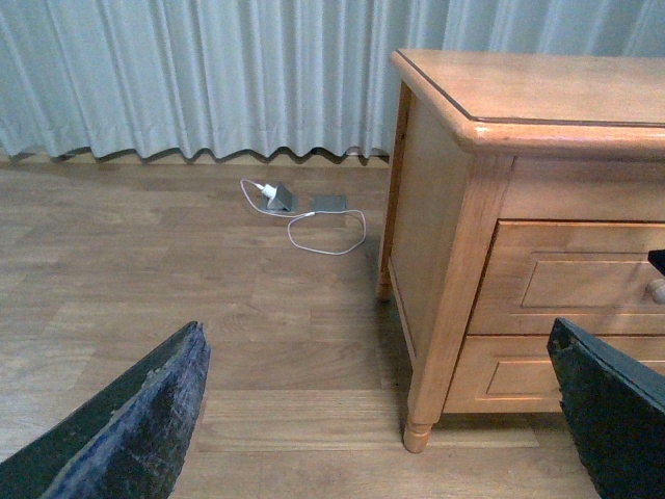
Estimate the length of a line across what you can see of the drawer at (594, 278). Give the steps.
True size ≈ 18.8 cm
Endpoints: (482, 278), (657, 278)
Size in pixels = 657 − 482 = 175 px
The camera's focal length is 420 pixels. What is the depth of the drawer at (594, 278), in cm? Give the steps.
Depth = focal length × true size / size in pixels = 420 × 18.8 / 175 = 45.1 cm
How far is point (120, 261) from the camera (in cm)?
105.0
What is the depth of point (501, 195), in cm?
37.0
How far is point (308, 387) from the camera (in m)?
0.750
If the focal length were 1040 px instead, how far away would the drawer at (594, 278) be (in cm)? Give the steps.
Depth = focal length × true size / size in pixels = 1040 × 18.8 / 175 = 111.7 cm
